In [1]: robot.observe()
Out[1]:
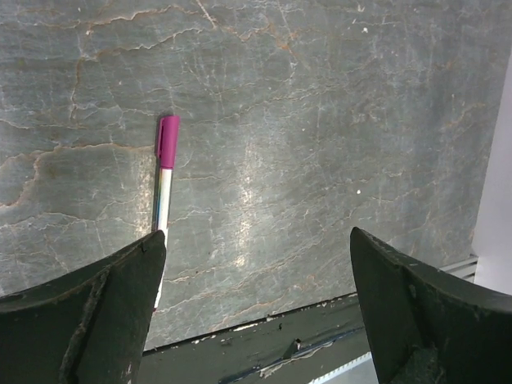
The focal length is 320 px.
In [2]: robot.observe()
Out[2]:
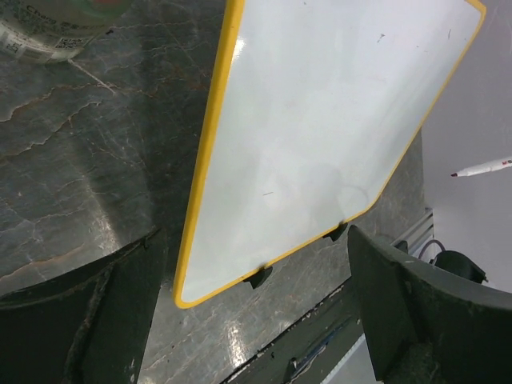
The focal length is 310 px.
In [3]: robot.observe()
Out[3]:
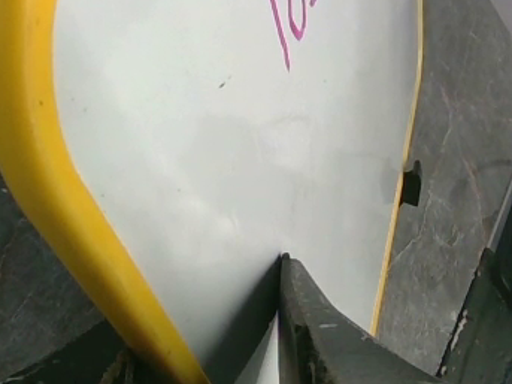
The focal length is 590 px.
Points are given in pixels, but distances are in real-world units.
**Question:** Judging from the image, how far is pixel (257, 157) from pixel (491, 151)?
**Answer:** Estimated: 19.4 inches.

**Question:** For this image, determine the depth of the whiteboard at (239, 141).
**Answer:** About 4.5 inches.

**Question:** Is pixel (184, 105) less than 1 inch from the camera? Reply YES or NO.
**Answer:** NO

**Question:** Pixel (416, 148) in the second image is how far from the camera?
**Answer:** It's roughly 28.4 inches from the lens.

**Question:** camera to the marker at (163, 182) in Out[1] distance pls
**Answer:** Close to 10.4 inches.

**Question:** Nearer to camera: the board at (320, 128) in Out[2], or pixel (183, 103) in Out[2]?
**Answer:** Going with the board at (320, 128) in Out[2].

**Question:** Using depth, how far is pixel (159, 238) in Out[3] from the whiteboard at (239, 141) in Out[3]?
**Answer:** About 1.3 inches.

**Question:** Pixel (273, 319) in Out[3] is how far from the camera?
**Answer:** That's 4.2 inches.

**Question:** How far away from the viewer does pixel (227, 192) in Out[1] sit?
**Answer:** I'd say 12.2 inches.

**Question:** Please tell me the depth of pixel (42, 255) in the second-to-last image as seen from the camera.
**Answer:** Around 8.2 inches.

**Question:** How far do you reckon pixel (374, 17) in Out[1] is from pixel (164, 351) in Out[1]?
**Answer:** I get 17.6 inches.

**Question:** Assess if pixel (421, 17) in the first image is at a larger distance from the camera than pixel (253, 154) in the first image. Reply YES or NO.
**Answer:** YES

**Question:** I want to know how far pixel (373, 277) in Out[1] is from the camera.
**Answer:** That's 4.6 inches.

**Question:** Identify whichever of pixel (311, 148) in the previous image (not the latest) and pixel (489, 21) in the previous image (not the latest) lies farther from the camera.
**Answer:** I'd go with pixel (489, 21) in the previous image (not the latest).

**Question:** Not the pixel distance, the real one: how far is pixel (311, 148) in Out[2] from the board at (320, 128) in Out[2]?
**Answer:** My estimate is 0.7 inches.

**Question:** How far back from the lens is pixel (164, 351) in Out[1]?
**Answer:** Estimated at 11.8 inches.

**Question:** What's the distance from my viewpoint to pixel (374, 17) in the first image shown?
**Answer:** 15.6 inches, roughly.

